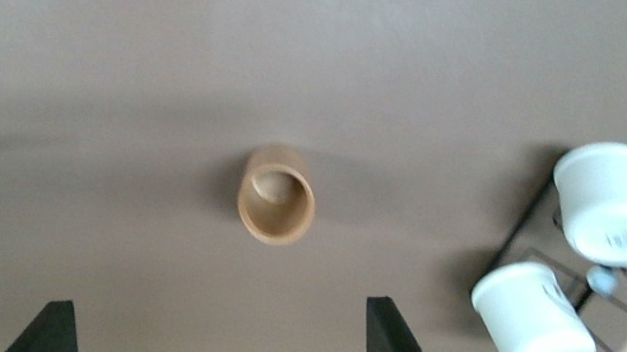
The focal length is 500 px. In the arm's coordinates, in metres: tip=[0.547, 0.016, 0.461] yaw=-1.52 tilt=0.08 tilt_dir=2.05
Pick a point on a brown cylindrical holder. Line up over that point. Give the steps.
Brown cylindrical holder: pixel (274, 200)
Going straight down, the gripper lands at: (272, 118)
Offset right in the picture ≈ 0.003 m
Offset up in the picture ≈ -0.096 m
Picture right, in the arm's axes = (cos(yaw), sin(yaw)) = (cos(-1.52), sin(-1.52)) = (0.051, -0.999)
Picture up, in the arm's axes = (-sin(yaw), cos(yaw)) = (0.999, 0.051)
Move = offset right × picture right + offset up × picture up = 0.003 × (0.051, -0.999) + (-0.096) × (0.999, 0.051) = (-0.096, -0.008) m
New position = tip + move = (0.547, 0.016) + (-0.096, -0.008) = (0.451, 0.008) m
Distance to move = √((-0.096)² + (-0.008)²) = 0.096 m
Lined up before the move (within 0.02 m)? 0.096 ≥ 0.02, so no
